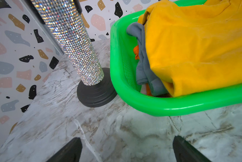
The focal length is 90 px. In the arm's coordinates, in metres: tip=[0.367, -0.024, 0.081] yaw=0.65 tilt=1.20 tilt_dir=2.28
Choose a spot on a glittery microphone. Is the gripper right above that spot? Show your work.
Glittery microphone: pixel (76, 43)
Where the gripper would land: (134, 152)
Offset right in the image ≈ -0.052 m
Offset up in the image ≈ 0.085 m
Image right, in the arm's axes = (cos(yaw), sin(yaw)) = (cos(0.65), sin(0.65)) = (0.796, 0.605)
Image up, in the arm's axes = (-sin(yaw), cos(yaw)) = (-0.605, 0.796)
Move = offset right * image right + offset up * image up = -0.052 * (0.796, 0.605) + 0.085 * (-0.605, 0.796) = (-0.093, 0.036) m
New position = tip + move = (0.367, -0.024) + (-0.093, 0.036) = (0.274, 0.012) m
Length of the move = sqrt((-0.093)^2 + 0.036^2) = 0.100 m
Lined up (within 0.02 m)? 0.100 >= 0.02, so no
